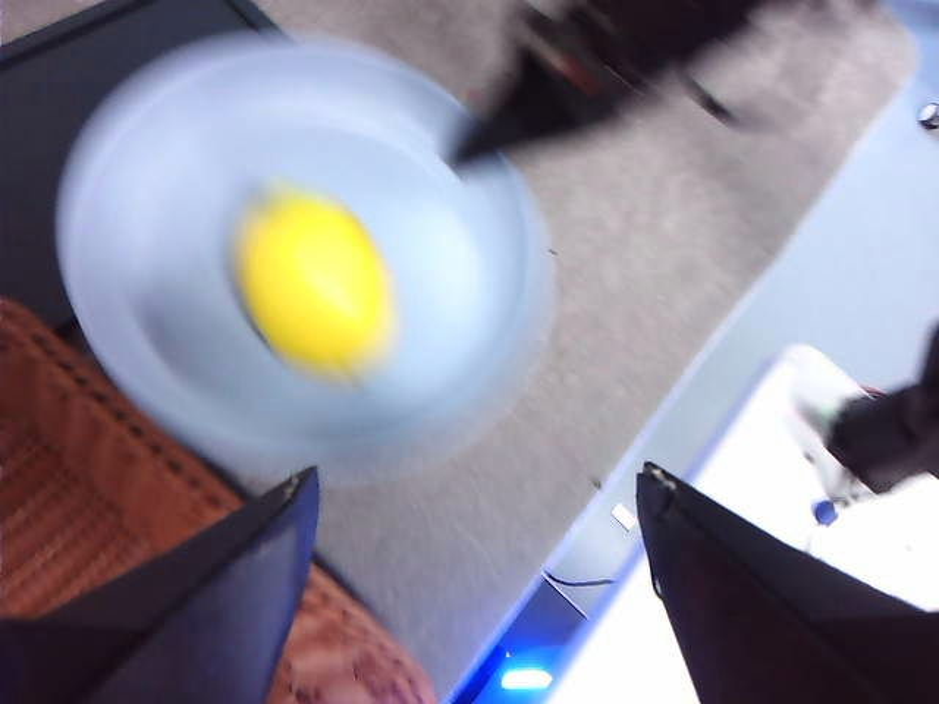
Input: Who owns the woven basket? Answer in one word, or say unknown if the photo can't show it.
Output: Unknown
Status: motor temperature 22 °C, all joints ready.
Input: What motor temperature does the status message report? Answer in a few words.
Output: 22 °C
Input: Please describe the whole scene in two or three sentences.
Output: A pale, round dish with a yellow object in it sits on a greyish surface, next to a reddish-brown woven basket. Dark gripper fingers reach in from the bottom of the photo, and other dark, blurry shapes appear at the top and right. There is a bright white surface and a glowing blue light toward the lower right.
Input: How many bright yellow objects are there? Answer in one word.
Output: One
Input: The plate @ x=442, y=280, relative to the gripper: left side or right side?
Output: left
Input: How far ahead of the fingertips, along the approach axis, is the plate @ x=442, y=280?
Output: 19.9 centimeters
